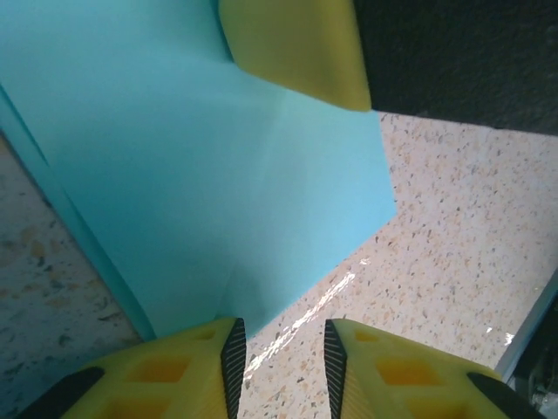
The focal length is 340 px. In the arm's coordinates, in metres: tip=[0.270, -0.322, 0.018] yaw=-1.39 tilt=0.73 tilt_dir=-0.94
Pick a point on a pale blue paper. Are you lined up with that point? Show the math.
Pale blue paper: pixel (223, 187)
Spot straight below the gripper: (264, 320)
Offset right in the image ≈ -0.013 m
Offset up in the image ≈ 0.040 m
Image right, in the arm's axes = (cos(yaw), sin(yaw)) = (cos(-1.39), sin(-1.39)) = (0.180, -0.984)
Image up, in the arm's axes = (-sin(yaw), cos(yaw)) = (0.984, 0.180)
Move = offset right × image right + offset up × image up = -0.013 × (0.180, -0.984) + 0.040 × (0.984, 0.180) = (0.037, 0.020) m
Goal = tip + move = (0.270, -0.322) + (0.037, 0.020) = (0.307, -0.302) m
Length of the move = √(0.037² + 0.020²) = 0.042 m
Lined up (within 0.02 m)? 0.042 ≥ 0.02, so no
